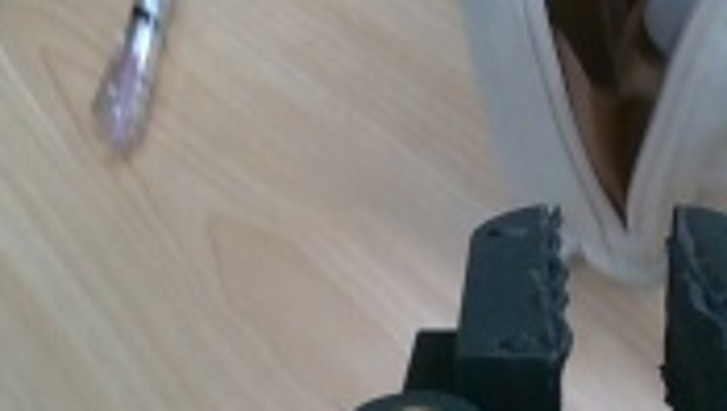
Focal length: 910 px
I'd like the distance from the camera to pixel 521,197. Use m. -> It's roughly 0.213 m from the lens.
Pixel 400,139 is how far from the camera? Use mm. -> Pixel 400,139 sits about 264 mm away.
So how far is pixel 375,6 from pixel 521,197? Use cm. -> Approximately 12.3 cm.
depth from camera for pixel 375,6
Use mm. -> Its depth is about 312 mm.
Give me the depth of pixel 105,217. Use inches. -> 10.5 in or so.
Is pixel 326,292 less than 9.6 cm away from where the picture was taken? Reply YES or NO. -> NO
